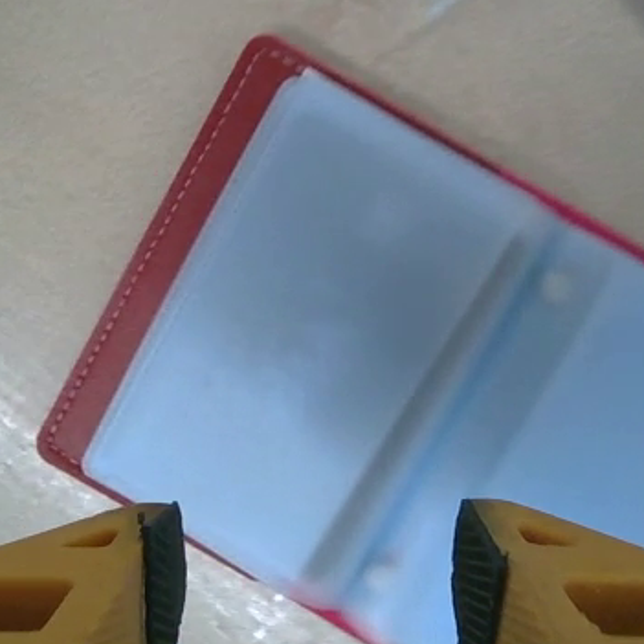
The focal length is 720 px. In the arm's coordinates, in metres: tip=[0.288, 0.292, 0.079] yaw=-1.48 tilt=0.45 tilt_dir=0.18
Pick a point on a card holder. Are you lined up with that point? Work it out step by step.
Card holder: at (393, 371)
Going straight down, the gripper lands at: (334, 423)
Gap right in the image: about 0.012 m
Gap up in the image: about 0.012 m
Image right, in the arm's axes = (cos(yaw), sin(yaw)) = (cos(-1.48), sin(-1.48)) = (0.091, -0.996)
Image up, in the arm's axes = (-sin(yaw), cos(yaw)) = (0.996, 0.091)
Move = gap right * image right + gap up * image up = 0.012 * (0.091, -0.996) + 0.012 * (0.996, 0.091) = (0.013, -0.011) m
Goal = tip + move = (0.288, 0.292) + (0.013, -0.011) = (0.301, 0.281) m
Distance to move = sqrt(0.013^2 + (-0.011)^2) = 0.017 m
Lined up (within 0.02 m)? 0.017 < 0.02, so yes
